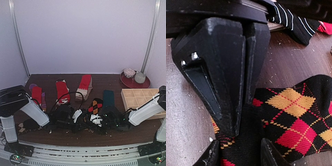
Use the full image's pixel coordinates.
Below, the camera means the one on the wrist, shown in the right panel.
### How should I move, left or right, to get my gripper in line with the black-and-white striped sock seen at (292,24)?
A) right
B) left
A

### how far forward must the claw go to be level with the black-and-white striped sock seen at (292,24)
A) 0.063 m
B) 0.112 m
B

